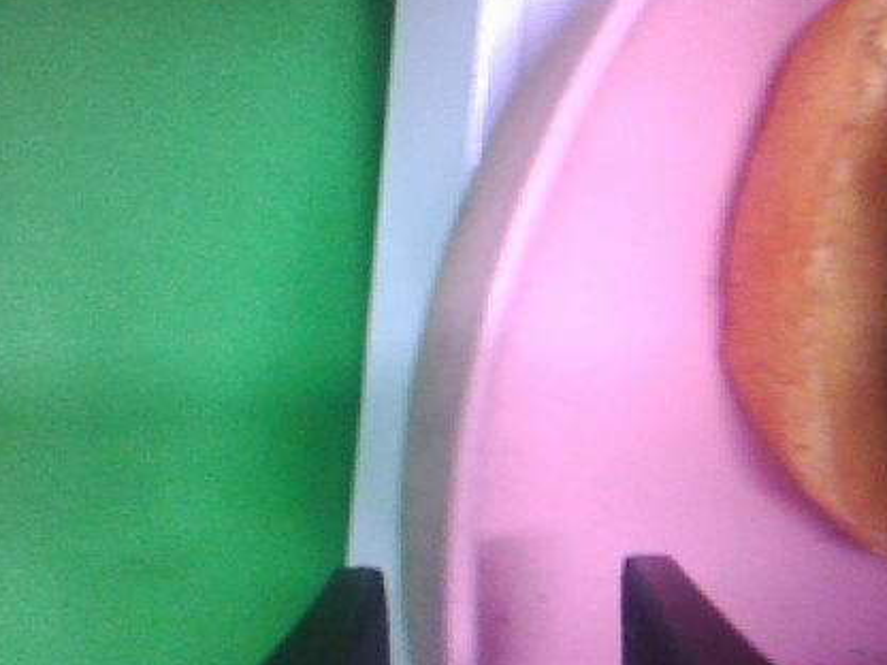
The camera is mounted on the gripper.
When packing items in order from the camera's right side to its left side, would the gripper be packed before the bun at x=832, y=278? no
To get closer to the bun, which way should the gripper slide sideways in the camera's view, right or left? right
